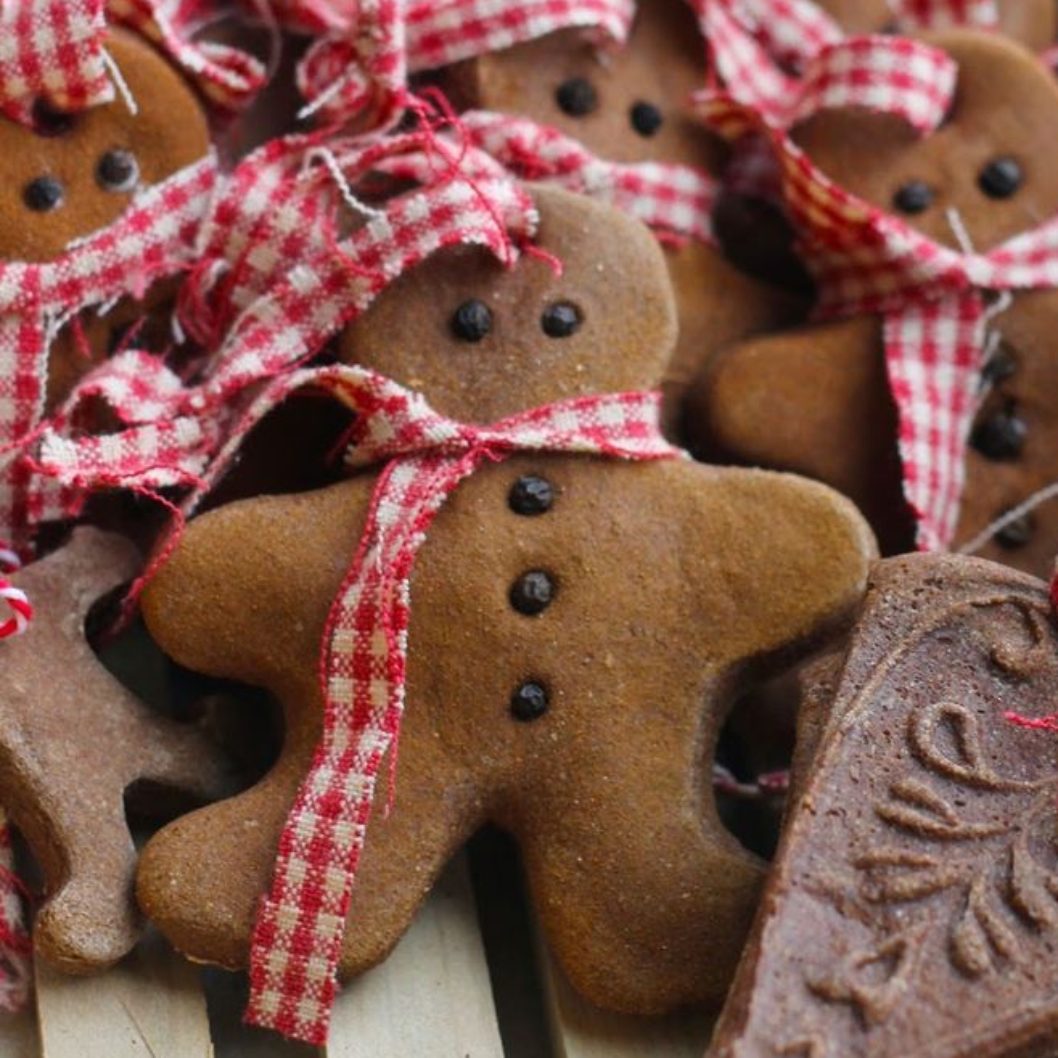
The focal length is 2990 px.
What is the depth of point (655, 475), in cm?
30.9
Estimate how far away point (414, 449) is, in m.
0.31
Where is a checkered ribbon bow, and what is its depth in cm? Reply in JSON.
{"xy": [380, 660], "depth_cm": 29.9}
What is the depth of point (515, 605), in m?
0.30
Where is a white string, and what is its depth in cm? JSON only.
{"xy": [1010, 518], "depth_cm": 33.1}
